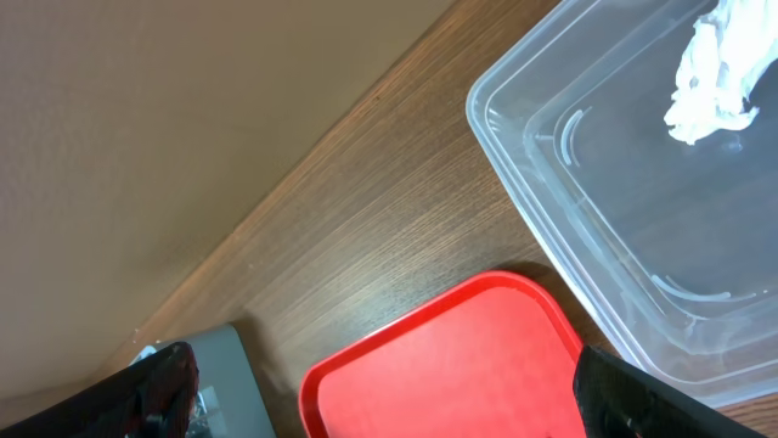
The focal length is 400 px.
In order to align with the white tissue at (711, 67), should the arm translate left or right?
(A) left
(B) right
B
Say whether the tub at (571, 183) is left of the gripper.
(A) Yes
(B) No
B
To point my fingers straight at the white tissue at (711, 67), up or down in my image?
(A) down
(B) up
B
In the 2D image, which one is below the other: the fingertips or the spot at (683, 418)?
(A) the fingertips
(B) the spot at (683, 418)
B
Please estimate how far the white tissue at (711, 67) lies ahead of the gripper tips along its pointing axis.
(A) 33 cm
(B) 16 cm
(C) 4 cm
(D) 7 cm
B
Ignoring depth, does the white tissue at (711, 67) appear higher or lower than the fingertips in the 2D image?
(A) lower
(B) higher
B
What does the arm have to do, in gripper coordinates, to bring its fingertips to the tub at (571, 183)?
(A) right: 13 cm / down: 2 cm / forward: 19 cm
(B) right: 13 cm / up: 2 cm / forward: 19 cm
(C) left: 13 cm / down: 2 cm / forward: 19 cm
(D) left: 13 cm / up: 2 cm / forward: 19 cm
A
